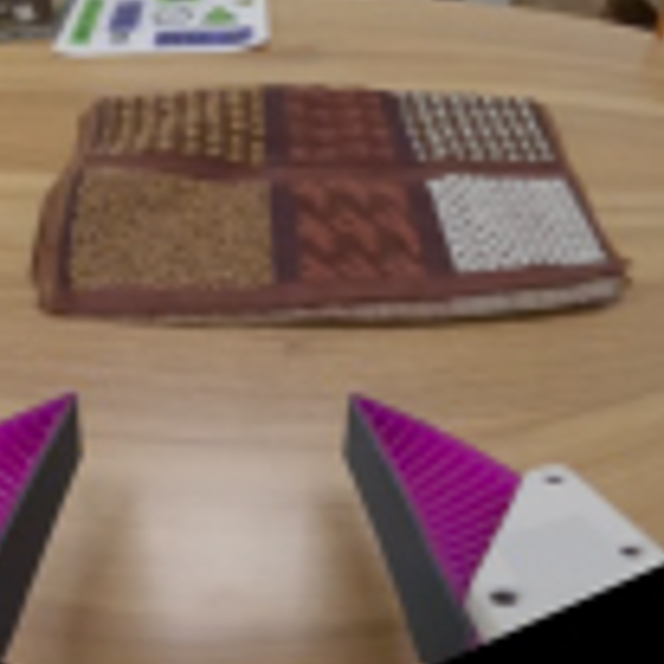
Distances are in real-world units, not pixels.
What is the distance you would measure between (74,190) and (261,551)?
0.717 ft

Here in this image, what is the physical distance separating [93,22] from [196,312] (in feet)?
1.134

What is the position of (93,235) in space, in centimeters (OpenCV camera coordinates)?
(-13.1, -5.0, 28.8)

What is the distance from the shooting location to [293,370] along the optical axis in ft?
0.948

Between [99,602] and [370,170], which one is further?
[370,170]

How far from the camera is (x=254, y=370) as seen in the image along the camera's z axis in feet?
0.937

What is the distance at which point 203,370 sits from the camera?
0.281 meters

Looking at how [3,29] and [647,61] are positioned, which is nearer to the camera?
[3,29]

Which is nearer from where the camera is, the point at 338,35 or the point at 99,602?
the point at 99,602

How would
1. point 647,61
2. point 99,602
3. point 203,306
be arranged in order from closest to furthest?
point 99,602 → point 203,306 → point 647,61

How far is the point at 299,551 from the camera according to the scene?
243 millimetres

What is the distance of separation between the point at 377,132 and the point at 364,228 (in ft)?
0.288

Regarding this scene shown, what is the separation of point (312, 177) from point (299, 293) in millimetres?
85

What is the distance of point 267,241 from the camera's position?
0.307 metres

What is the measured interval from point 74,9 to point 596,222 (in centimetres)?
49.9

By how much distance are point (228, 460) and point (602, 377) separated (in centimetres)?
21.4

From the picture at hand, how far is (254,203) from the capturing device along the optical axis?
320 millimetres

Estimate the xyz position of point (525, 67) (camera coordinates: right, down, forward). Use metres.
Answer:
(0.192, -0.232, 0.467)

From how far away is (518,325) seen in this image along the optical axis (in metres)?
0.319

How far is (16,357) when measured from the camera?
0.265 metres

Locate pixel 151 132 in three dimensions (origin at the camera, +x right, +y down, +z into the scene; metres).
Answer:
(-0.110, -0.121, 0.318)

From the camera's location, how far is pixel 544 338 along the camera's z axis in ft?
1.038

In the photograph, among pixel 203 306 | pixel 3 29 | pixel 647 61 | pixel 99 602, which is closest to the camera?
pixel 99 602
